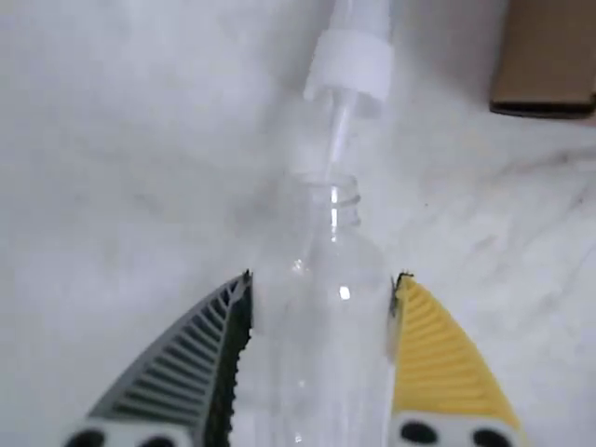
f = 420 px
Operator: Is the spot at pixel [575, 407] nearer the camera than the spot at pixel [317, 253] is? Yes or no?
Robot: no
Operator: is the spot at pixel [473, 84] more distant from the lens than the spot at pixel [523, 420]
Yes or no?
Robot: no
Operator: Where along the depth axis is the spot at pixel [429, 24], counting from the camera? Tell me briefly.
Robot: About 13.6 cm.
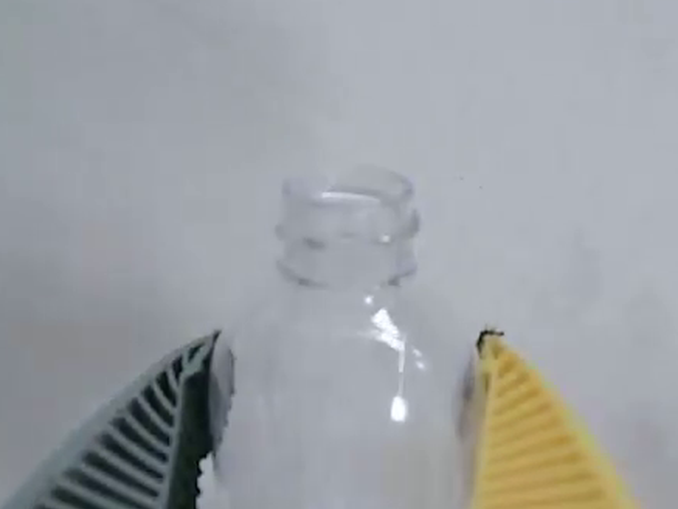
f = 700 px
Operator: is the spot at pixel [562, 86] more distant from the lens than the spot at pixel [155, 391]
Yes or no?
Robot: yes
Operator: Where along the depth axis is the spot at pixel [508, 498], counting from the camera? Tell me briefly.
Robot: About 10.0 cm.
